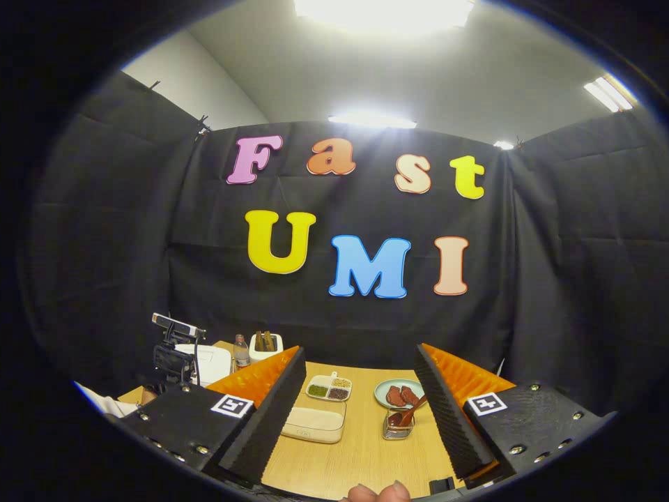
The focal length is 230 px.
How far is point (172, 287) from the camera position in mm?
949

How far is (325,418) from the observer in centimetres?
49.2

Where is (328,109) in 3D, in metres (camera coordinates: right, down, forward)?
(-0.140, -2.070, 2.324)

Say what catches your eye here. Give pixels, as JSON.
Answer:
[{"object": "chopstick holder", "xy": [398, 429]}, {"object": "table", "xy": [365, 452]}]

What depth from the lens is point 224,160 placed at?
969 mm

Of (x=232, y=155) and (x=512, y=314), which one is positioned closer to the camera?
(x=512, y=314)

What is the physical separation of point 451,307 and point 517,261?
424 millimetres

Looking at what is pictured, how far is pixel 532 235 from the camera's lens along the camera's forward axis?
0.731 meters

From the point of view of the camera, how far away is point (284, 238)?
0.973 m

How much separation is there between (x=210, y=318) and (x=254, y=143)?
1034mm

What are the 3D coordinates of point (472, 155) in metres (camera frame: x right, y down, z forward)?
(0.758, -0.630, 0.974)

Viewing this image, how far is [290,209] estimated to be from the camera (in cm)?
97.8

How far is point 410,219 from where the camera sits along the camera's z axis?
965mm

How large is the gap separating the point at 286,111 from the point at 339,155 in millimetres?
2221

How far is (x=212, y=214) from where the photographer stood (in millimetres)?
974

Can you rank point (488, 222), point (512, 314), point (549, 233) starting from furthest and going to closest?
point (488, 222) > point (512, 314) > point (549, 233)

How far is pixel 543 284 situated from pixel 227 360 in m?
1.251

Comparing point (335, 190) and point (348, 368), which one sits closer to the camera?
point (348, 368)
